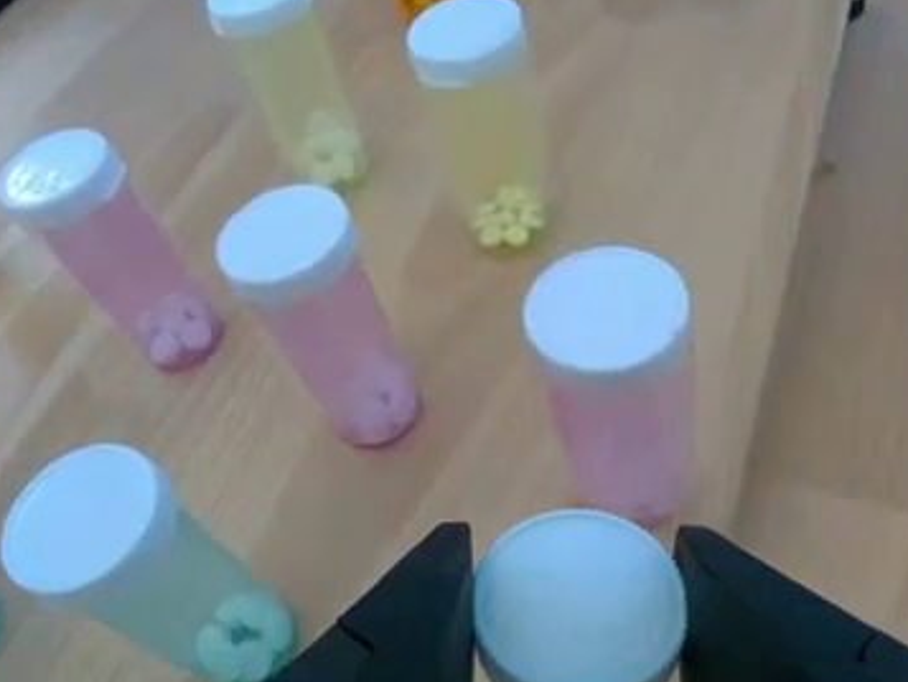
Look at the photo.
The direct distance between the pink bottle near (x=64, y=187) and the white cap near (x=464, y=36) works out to 4 inches.
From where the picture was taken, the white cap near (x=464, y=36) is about 7 inches away.
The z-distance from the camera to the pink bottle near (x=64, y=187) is 7 inches.
